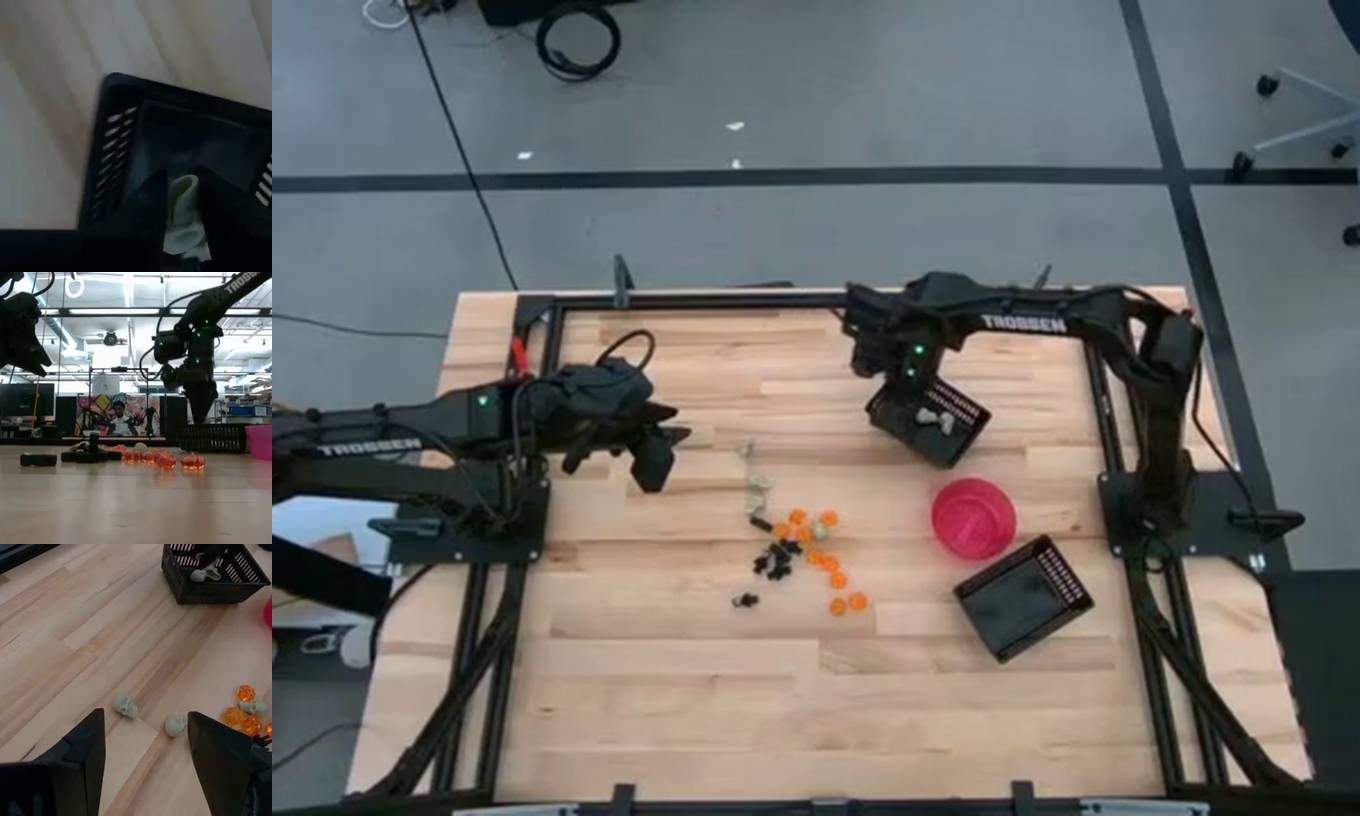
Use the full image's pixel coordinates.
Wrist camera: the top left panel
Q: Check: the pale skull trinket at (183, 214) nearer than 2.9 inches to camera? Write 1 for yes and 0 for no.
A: 0
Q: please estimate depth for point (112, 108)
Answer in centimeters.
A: Roughly 11 centimeters.
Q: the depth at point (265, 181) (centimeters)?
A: 15 centimeters from the camera.
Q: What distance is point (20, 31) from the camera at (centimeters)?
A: 16 centimeters, roughly.
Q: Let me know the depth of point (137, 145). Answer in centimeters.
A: Estimated at 16 centimeters.
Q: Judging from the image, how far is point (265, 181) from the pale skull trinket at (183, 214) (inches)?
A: 3 inches or so.
